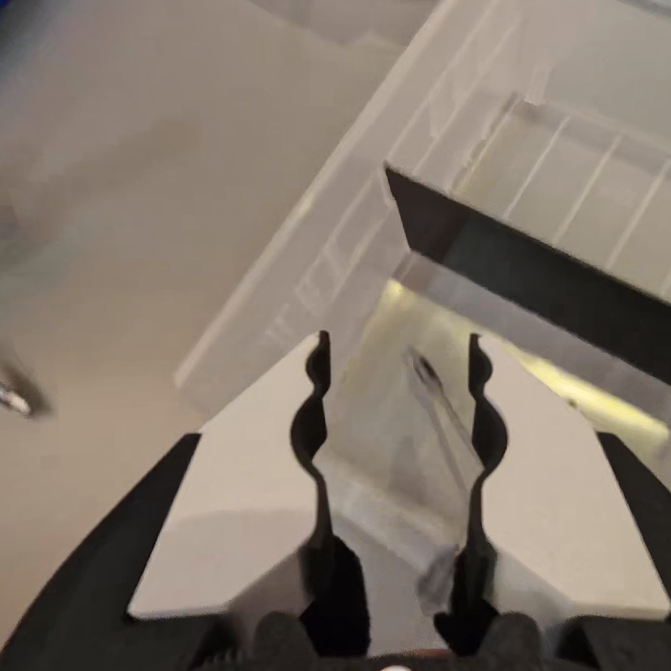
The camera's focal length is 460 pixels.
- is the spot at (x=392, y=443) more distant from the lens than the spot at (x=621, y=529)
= Yep
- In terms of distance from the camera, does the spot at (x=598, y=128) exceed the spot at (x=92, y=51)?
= Nope
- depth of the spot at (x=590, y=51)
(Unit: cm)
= 25.8
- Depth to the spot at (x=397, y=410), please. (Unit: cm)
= 26.2
